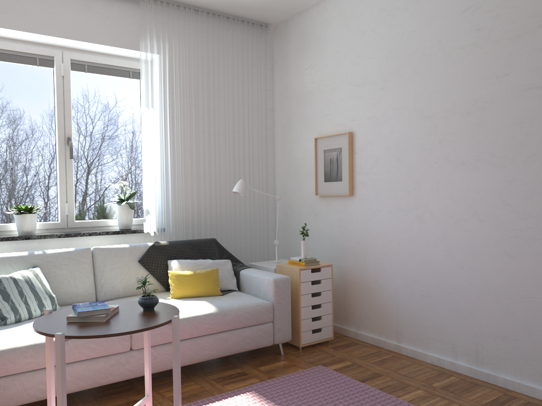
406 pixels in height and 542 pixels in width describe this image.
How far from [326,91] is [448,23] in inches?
48.5

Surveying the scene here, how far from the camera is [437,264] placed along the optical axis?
3.26m

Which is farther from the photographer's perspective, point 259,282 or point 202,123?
point 202,123

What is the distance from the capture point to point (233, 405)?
2671 millimetres

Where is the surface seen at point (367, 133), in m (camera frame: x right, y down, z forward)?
(0.77, -0.62, 3.76)

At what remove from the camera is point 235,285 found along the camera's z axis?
3709 millimetres

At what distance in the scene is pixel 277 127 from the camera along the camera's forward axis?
474 cm

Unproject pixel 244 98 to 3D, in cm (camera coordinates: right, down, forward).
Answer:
(-25, -109, 451)

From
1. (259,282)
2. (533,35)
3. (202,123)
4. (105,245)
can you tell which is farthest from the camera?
(202,123)

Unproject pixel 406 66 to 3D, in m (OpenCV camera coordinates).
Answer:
(0.99, -1.05, 3.42)

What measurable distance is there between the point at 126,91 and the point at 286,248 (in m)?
2.10

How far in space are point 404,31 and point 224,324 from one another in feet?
8.07

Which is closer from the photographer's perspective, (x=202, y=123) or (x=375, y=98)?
(x=375, y=98)

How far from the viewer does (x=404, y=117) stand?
11.3 feet

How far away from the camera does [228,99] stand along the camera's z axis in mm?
4414

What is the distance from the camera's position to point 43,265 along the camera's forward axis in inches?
127

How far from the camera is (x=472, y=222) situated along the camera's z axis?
3038 mm

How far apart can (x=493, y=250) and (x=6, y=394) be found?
2.89 meters

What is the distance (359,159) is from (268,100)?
137 centimetres

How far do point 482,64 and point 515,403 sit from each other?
2036 millimetres

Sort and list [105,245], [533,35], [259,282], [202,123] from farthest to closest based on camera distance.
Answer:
[202,123] > [105,245] > [259,282] > [533,35]

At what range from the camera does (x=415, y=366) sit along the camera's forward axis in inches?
129
